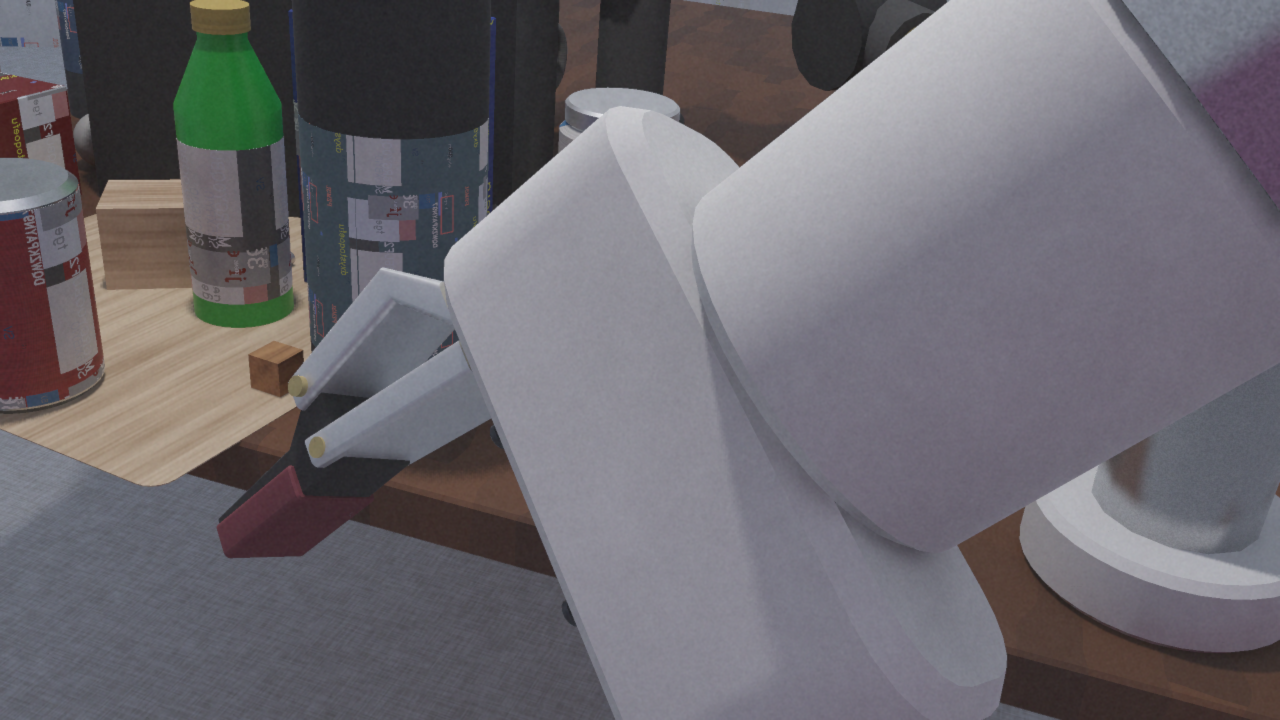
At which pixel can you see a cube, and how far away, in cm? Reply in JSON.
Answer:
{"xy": [143, 235], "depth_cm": 71.3}

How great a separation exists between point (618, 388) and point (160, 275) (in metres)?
0.612

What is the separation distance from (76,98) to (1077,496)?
878mm

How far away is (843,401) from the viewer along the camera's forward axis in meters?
0.161

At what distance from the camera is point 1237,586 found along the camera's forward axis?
1.568 ft

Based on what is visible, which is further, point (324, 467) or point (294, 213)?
point (294, 213)

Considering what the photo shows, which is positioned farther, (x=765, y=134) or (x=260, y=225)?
(x=765, y=134)

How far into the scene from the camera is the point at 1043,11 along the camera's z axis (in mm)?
150

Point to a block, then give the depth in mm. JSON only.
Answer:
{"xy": [274, 367], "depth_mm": 616}

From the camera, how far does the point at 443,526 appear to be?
56.0cm

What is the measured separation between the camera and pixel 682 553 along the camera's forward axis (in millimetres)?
180

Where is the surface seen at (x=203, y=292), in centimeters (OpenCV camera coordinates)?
(-25.1, -3.9, 68.4)

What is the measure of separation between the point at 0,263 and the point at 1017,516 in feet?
1.621

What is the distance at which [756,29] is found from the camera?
1590 mm

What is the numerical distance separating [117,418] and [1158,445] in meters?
0.484

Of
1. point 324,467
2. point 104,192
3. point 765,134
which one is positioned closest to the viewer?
point 324,467

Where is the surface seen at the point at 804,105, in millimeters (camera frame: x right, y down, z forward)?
(173, -267, 1249)

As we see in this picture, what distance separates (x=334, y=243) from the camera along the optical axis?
1.803 ft

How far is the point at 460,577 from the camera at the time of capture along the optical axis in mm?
1519
